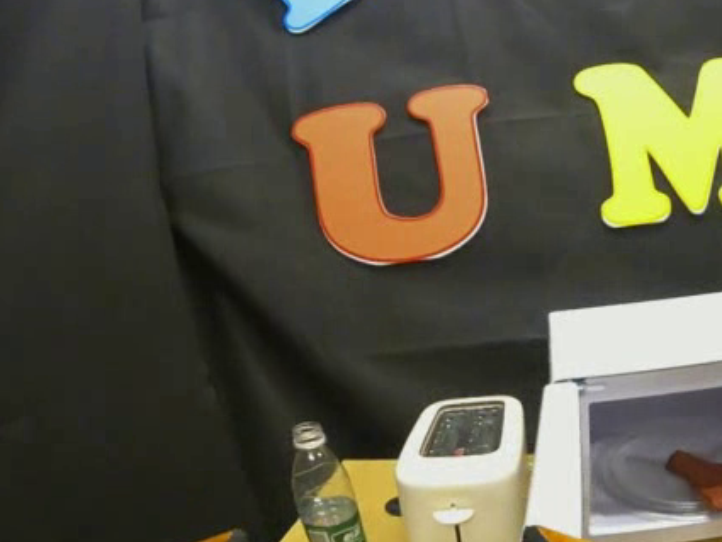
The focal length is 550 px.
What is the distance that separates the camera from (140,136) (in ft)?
2.659

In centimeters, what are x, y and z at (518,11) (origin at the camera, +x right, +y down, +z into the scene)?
(24.1, -47.4, 74.8)

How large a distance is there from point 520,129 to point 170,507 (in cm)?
85.4

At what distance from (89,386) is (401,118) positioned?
25.36 inches

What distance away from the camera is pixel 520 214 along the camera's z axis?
76.7cm

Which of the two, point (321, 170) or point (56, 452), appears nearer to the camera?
point (56, 452)

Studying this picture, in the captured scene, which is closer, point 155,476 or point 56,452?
point 56,452

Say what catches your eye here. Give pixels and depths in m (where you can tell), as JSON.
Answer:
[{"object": "white toaster", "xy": [464, 483], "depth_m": 0.423}, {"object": "small water bottle", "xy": [332, 512]}]

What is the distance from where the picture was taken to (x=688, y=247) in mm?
713

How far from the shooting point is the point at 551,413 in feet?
1.174

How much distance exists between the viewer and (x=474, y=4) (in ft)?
2.499

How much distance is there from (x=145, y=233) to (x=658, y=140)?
0.803 meters

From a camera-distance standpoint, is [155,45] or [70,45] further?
[155,45]

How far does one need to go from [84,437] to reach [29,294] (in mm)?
242

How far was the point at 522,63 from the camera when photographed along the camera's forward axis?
0.756 metres

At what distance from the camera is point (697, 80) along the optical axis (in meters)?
0.689

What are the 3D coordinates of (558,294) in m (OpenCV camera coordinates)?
(0.288, 0.038, 0.757)

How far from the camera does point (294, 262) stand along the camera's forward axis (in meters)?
0.821
